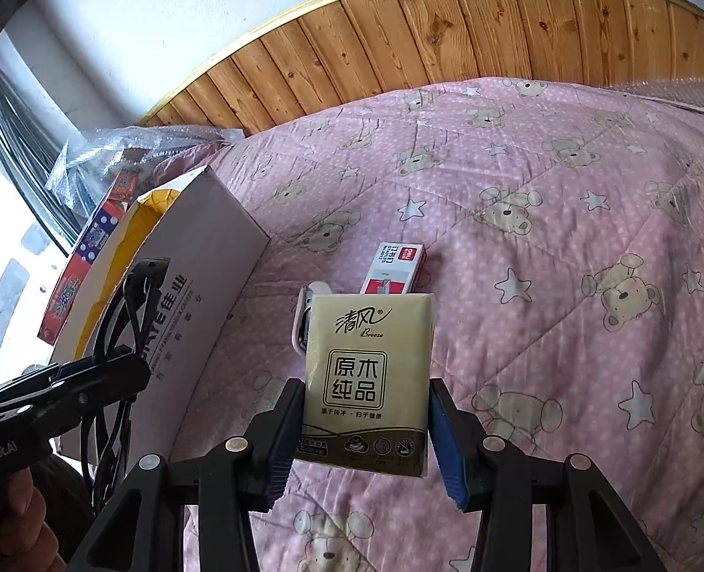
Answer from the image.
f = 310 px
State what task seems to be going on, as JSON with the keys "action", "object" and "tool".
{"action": "grasping or holding", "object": "yellowish tissue packet", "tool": "black two-fingered gripper"}

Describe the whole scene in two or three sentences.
A black two-fingered gripper is in front of a bed covered with a pink quilt patterned with cartoon animals and stars, with a yellowish packet between its fingers. A small red-and-white box lies on the quilt behind the packet, and a large open cardboard box stands on the left. A curved wooden panel and a pale wall are in the background.

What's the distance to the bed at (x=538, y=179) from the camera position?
240 mm, roughly.

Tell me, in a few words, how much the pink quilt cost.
Can't tell from the photo.

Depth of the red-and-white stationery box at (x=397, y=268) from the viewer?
It's 228 mm away.

